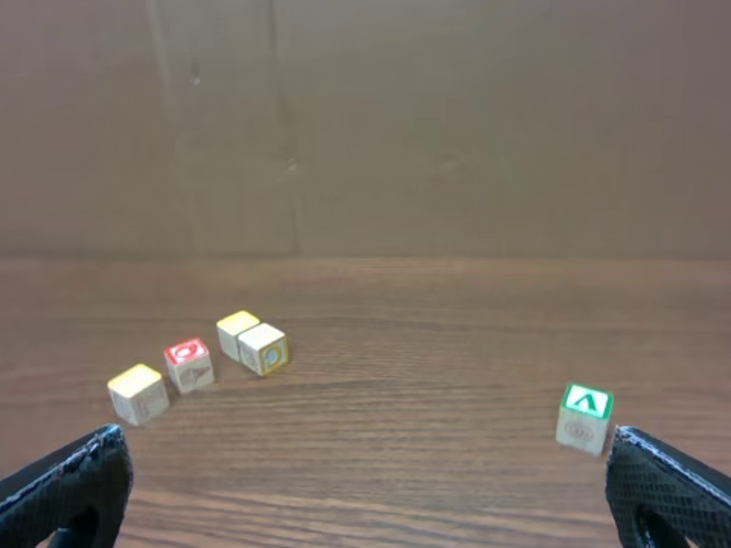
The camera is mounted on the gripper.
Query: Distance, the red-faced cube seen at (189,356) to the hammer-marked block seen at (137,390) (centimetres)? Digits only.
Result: 5
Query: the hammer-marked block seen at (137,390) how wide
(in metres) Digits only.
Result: 0.04
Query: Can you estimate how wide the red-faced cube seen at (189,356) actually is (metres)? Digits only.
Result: 0.03
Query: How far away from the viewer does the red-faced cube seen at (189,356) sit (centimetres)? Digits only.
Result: 40
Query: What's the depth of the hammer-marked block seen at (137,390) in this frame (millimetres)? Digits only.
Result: 368
